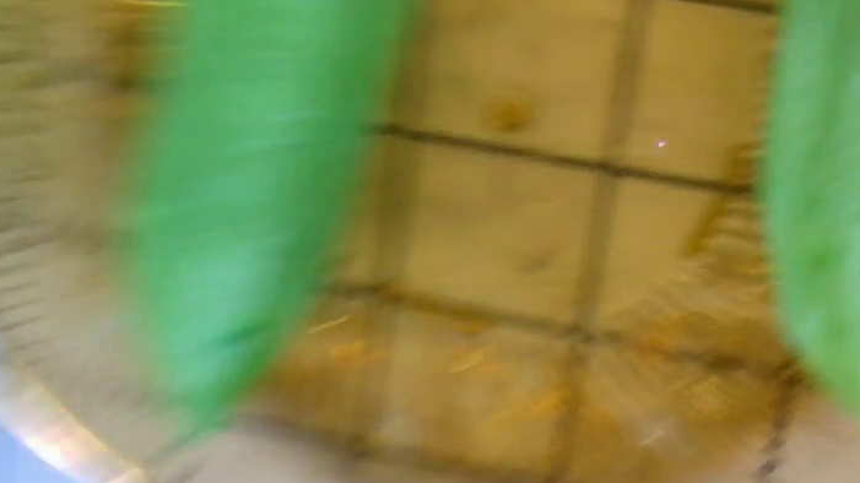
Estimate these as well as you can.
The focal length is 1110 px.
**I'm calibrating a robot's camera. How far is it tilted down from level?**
81 degrees

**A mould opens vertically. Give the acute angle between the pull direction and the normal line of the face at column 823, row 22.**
57 degrees

